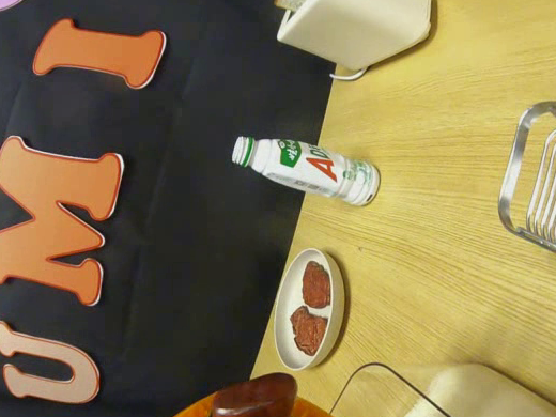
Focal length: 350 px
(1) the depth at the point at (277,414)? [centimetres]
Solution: 9
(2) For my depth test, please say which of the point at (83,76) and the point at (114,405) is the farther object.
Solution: point at (114,405)
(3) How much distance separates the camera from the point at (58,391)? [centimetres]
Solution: 64
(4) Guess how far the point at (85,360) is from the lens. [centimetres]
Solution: 65
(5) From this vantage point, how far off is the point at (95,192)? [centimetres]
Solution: 60
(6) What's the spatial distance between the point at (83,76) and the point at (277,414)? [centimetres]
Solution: 71
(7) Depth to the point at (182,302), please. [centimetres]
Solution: 69
